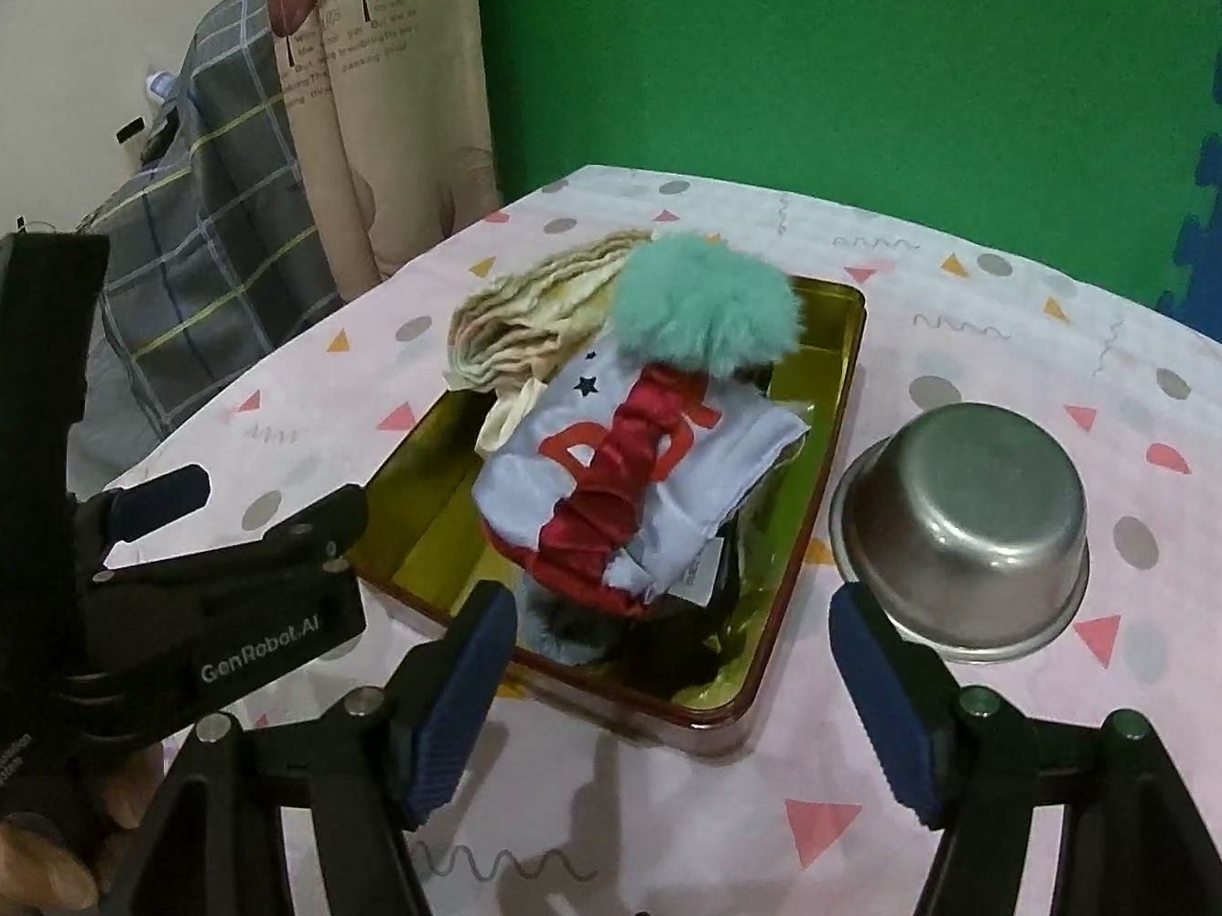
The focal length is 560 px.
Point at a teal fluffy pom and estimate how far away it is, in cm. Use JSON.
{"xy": [692, 305], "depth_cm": 18.0}
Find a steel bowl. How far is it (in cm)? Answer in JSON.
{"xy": [962, 520], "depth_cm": 18.7}
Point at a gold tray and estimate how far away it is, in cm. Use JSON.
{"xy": [423, 548], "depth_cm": 24.6}
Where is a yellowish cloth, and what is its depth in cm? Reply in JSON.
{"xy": [514, 334], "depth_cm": 22.4}
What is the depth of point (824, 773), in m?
0.164
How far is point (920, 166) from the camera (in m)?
0.401
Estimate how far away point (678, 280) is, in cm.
19.0
